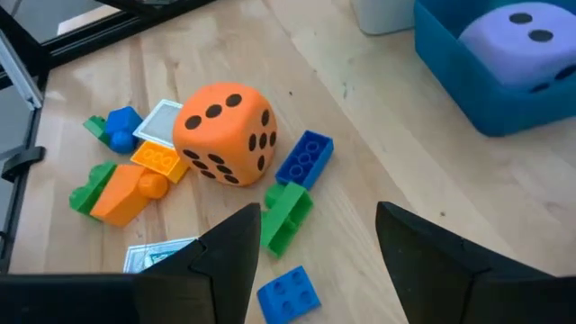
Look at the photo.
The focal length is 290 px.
the green brick @ (85, 196) horizontal side vs hand = left
fingertip proximity the purple die @ (518, 39) or the large orange dotted foam die @ (225, 134) = the large orange dotted foam die
the green brick @ (85, 196) forward separation from fingertips along the gripper's pointing direction = 18.2 cm
